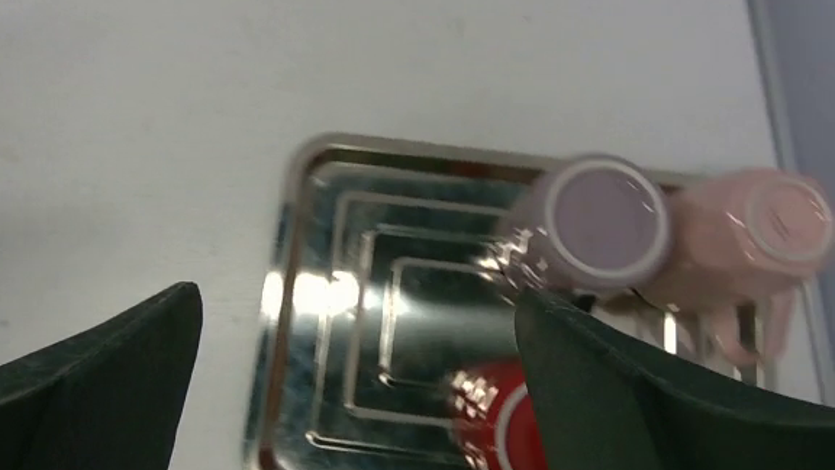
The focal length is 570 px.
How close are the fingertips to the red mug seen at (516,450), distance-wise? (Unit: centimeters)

19.4 centimeters

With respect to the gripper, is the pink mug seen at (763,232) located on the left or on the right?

right

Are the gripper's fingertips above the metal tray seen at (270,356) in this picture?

yes

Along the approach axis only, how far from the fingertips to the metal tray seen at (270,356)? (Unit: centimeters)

10.1 centimeters

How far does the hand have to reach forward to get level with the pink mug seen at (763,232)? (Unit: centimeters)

10.6 centimeters

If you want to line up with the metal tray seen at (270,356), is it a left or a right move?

left

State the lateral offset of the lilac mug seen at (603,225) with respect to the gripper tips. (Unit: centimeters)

right 13.7 centimeters

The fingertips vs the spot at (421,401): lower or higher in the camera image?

higher

